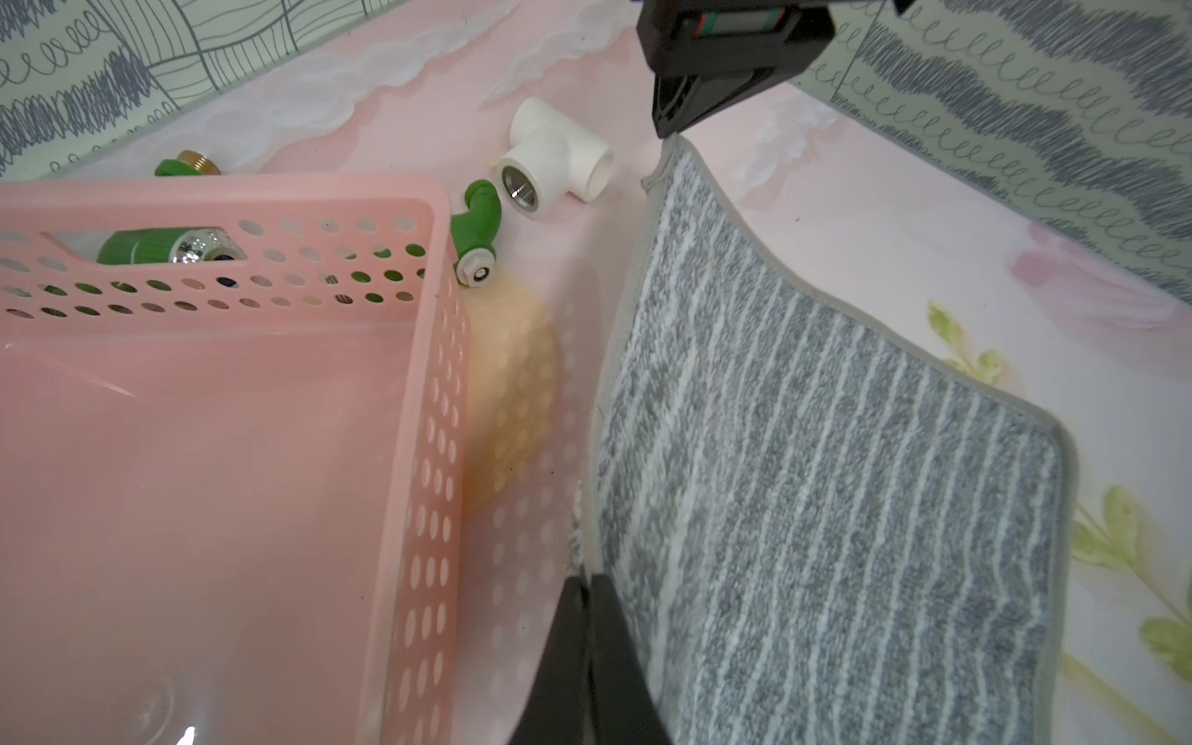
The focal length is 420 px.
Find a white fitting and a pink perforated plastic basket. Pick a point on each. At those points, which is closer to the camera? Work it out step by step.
White fitting: pixel (560, 159), depth ~ 23.9 cm
Pink perforated plastic basket: pixel (233, 405), depth ~ 20.5 cm
Comparison: 20.5 < 23.9
Closer to the camera: pink perforated plastic basket
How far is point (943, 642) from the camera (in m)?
0.177
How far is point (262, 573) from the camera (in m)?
0.176
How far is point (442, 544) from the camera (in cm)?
15.9
